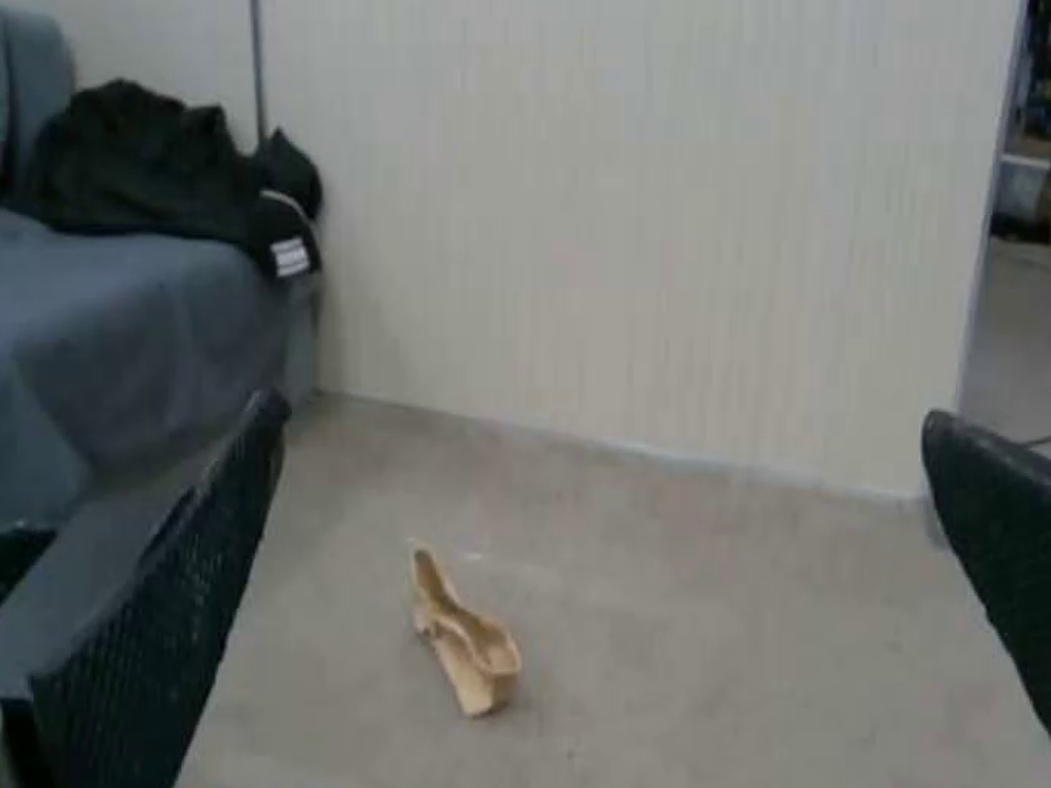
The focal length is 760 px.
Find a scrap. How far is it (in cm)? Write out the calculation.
Location: (466, 653)
Endpoints: (415, 547), (504, 704)
Size in pixels = √((504 − 415)² + (704 − 547)²) = 180 px
Real size ≈ 20.2 cm
Depth = focal length × real size / size in pixels = 760 × 20.2 / 180 = 85.3 cm
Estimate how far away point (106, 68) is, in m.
1.51
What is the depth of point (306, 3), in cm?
138.9
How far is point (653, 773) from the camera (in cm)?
79.4
